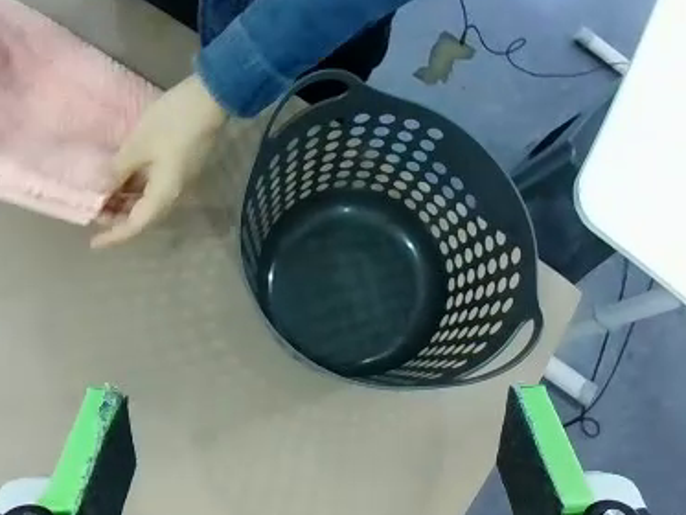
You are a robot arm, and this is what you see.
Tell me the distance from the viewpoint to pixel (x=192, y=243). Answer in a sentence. The depth is 70.0 cm.
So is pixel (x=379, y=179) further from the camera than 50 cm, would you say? yep
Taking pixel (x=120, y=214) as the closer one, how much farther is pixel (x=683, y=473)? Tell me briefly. 109.9 cm behind.
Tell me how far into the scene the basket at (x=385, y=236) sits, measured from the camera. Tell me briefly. Maybe 73.7 cm.
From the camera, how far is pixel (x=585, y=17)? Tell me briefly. Roughly 202.5 cm.
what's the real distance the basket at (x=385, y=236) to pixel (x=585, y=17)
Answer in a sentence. My estimate is 168.6 cm.
